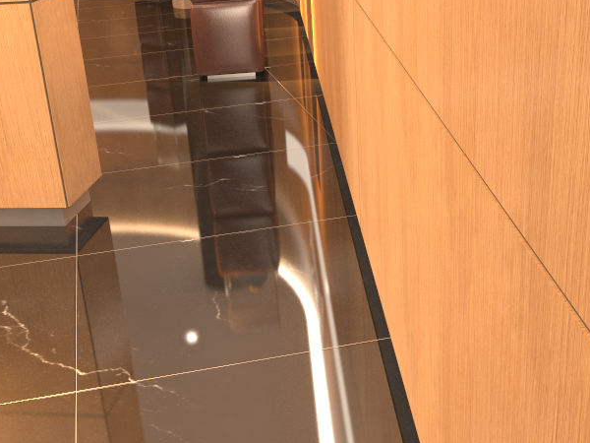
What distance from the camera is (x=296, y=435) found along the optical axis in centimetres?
224

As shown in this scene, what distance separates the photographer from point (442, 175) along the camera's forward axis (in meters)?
1.50

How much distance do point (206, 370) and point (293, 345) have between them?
283mm

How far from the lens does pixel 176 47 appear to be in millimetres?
7272

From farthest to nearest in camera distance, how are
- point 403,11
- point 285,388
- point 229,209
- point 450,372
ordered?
point 229,209, point 285,388, point 403,11, point 450,372

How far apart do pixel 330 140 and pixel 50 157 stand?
1.60 metres

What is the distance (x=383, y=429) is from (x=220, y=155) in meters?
2.49

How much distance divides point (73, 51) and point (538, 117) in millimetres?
3047

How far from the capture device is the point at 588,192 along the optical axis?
79cm

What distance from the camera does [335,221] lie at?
3566 mm

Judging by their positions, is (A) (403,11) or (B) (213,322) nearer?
(A) (403,11)

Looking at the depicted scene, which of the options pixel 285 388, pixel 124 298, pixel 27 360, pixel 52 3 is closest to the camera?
pixel 285 388

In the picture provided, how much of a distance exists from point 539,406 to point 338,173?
3.14 metres

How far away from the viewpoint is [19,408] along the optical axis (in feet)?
7.98

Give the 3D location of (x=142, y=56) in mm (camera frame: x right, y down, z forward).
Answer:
(-1224, -1315, 7020)

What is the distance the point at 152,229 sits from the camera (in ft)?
11.8

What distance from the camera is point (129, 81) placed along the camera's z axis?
6222mm

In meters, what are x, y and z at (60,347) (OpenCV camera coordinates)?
(-0.74, 0.40, 2.74)

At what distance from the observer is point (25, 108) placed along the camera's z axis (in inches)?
136

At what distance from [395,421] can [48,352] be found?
1134mm

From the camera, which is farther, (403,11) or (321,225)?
(321,225)

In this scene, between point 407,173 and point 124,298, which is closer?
point 407,173

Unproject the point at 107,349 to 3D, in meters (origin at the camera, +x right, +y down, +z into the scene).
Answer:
(-0.59, 0.40, 2.71)
